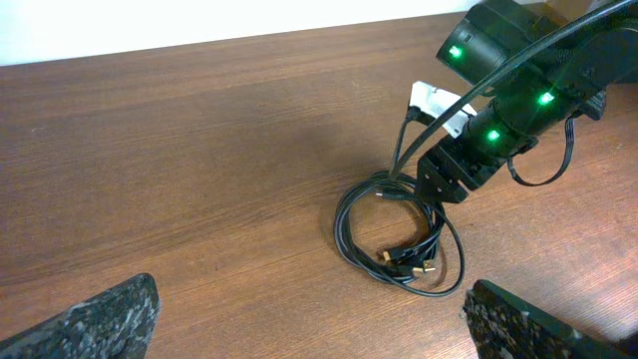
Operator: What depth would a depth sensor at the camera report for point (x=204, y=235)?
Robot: 42cm.
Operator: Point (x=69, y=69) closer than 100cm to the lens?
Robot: Yes.
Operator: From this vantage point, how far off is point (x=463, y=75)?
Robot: 30cm.
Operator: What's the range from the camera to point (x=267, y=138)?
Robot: 53cm.
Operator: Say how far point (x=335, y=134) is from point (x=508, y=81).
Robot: 30cm.
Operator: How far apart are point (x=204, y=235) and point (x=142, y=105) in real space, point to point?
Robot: 27cm.
